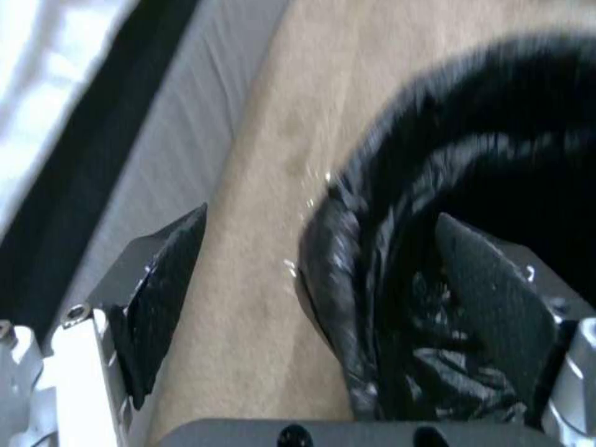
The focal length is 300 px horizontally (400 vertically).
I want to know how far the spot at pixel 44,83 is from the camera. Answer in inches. approximately 8.6 inches
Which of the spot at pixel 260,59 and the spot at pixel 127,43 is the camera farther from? the spot at pixel 260,59
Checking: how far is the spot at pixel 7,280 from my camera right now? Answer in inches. approximately 9.0 inches
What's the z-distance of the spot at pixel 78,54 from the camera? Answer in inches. approximately 9.3 inches
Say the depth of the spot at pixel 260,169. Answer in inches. approximately 21.0 inches
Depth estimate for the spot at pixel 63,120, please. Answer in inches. approximately 9.3 inches
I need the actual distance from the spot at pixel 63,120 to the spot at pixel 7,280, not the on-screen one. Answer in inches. approximately 4.0 inches
